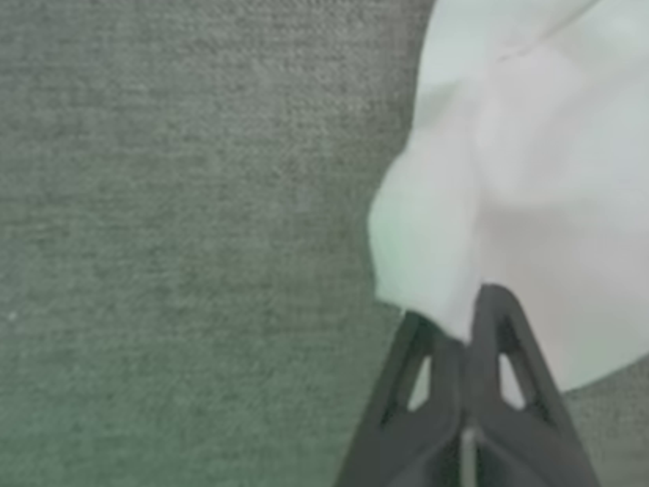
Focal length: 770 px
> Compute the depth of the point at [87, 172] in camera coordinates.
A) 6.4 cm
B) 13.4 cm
B
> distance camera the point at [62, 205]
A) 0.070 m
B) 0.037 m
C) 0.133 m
C
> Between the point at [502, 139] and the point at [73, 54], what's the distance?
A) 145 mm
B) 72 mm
B
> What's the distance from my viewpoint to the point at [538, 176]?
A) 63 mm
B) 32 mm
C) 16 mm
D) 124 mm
D
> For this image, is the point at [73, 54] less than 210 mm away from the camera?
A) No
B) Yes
B
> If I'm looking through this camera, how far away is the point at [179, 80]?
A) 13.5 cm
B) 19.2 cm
A
